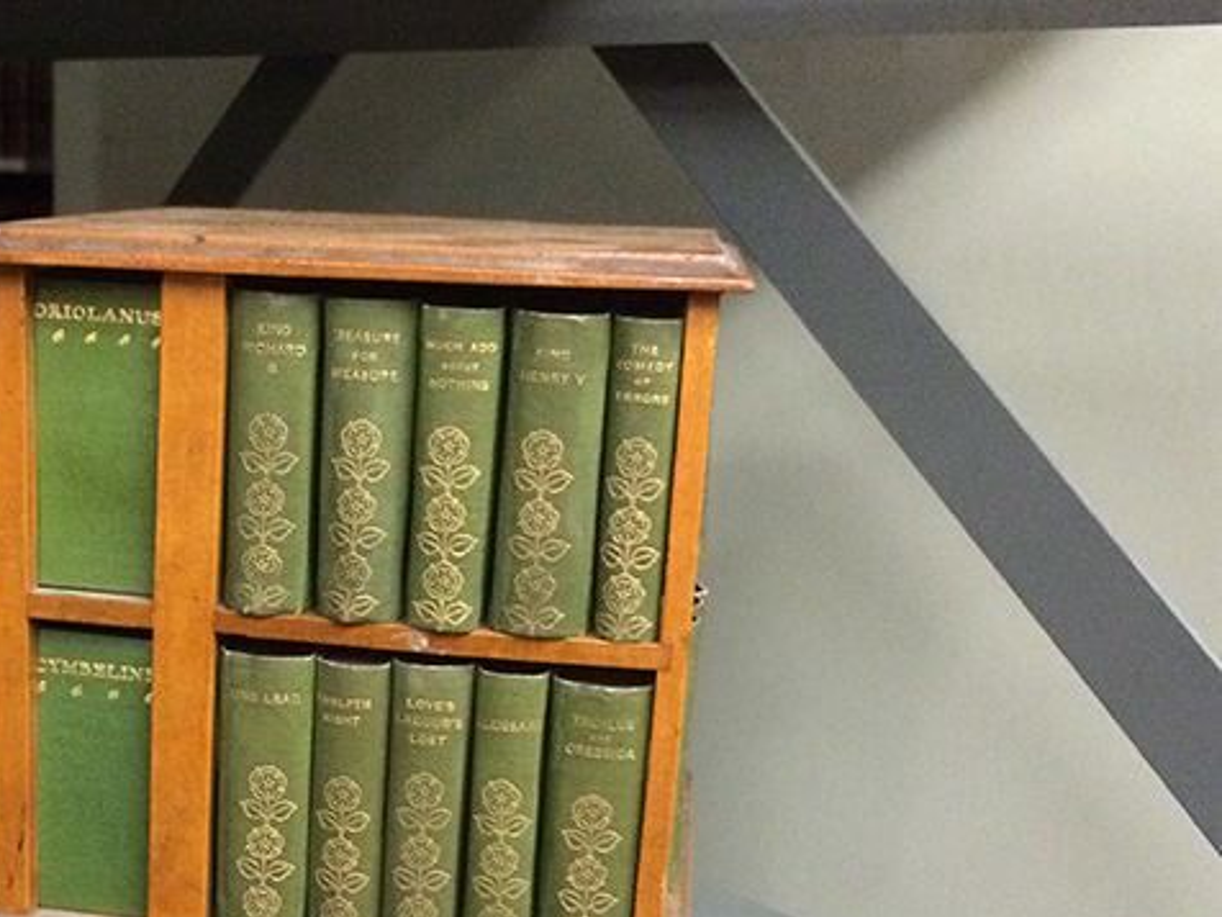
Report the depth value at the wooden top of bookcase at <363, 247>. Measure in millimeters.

408

